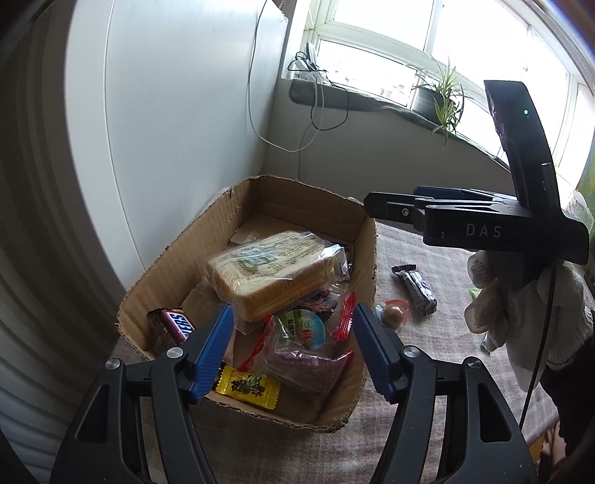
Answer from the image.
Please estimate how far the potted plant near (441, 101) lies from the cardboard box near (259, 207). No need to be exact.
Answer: 612 millimetres
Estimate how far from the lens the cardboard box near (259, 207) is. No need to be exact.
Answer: 328 millimetres
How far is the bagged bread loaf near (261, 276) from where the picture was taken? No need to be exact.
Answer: 182 millimetres
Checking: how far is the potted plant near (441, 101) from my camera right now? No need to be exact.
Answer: 457 millimetres
